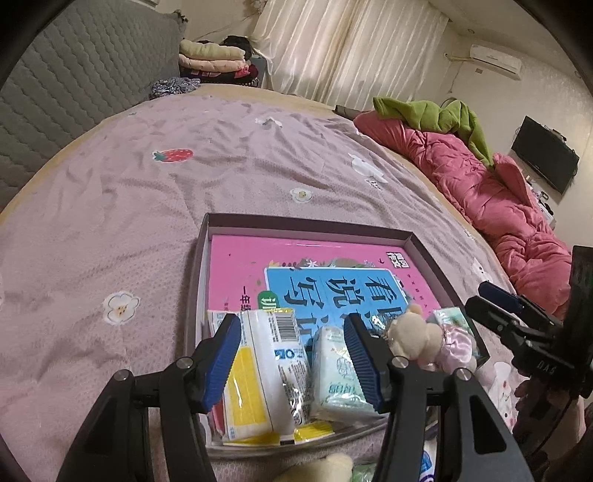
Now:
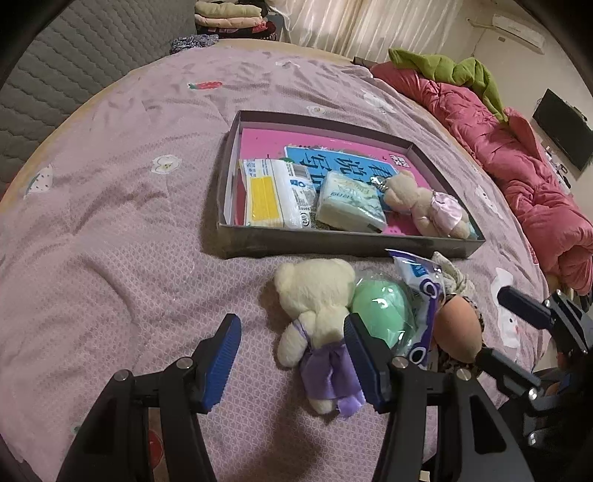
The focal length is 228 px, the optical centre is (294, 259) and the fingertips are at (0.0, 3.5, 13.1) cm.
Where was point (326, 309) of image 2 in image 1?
out of view
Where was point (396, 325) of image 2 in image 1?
out of view
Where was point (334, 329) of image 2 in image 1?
out of view
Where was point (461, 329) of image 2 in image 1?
out of view
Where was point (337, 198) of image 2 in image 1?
[338, 399]
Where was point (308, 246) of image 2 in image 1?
[304, 448]
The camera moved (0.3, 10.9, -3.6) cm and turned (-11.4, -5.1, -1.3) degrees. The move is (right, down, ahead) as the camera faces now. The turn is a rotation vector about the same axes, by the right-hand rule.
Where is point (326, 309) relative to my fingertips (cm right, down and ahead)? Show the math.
Same point in image 1: out of view, so can't triangulate
Depth ≈ 13.7 cm
Right of the camera = (x - centre x) × depth / focal length = (326 - 294) × 13.7 / 228 = 1.9 cm
Down from the camera = (y - centre y) × depth / focal length = (309 - 259) × 13.7 / 228 = 3.0 cm
Offset = (right, down, depth) - fingertips = (1.9, 3.0, 13.7) - (0.0, 3.5, 13.1) = (1.9, -0.5, 0.6) cm
If I closed now, would that point be between the fingertips? maybe
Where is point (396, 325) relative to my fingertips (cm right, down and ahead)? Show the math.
Same point in image 1: out of view, so can't triangulate
Depth ≈ 12.6 cm
Right of the camera ≈ 6.3 cm
Down from the camera ≈ 4.0 cm
Offset = (right, down, depth) - fingertips = (6.3, 4.0, 12.6) - (0.0, 3.5, 13.1) = (6.3, 0.5, -0.5) cm
If I closed now, would that point be between the fingertips? no
